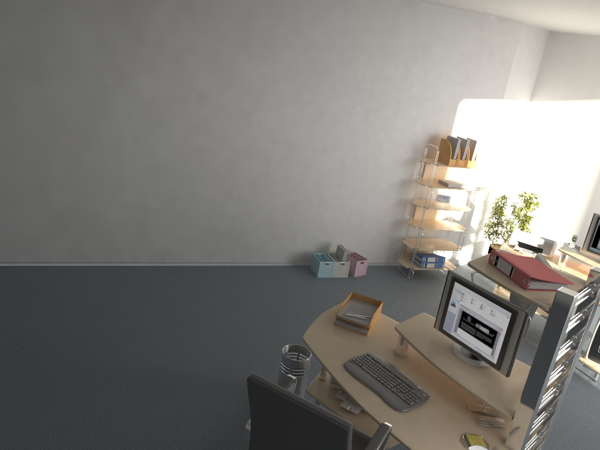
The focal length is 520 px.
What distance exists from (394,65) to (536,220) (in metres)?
2.95

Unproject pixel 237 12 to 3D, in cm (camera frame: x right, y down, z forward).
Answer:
(-59, -199, 487)

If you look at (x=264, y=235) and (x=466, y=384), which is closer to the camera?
(x=466, y=384)

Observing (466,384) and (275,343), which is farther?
(275,343)

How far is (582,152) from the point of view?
249 inches

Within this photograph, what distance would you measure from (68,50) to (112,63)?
0.37 meters

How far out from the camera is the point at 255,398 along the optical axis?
7.32ft

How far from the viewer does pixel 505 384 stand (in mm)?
2707

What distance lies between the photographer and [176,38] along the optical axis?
4.79 metres

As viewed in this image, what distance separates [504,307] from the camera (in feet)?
8.72

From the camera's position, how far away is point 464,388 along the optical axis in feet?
8.65

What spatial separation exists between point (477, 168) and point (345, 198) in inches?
60.1

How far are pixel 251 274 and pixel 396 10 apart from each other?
3.14m

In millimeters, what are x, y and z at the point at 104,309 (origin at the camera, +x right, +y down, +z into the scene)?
(-1702, 735, 4513)

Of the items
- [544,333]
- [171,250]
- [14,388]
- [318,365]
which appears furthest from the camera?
[171,250]

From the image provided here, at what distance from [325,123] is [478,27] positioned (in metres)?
2.01

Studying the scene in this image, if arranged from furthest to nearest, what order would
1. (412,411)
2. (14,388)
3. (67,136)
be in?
(67,136), (14,388), (412,411)

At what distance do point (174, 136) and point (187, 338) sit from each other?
2.00 m

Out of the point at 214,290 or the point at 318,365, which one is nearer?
the point at 318,365

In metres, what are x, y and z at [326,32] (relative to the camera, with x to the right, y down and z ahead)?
(0.27, -1.92, 5.20)

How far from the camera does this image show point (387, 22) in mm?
5354

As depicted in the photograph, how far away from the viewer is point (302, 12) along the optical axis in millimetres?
5059

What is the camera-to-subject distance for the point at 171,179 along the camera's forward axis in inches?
206
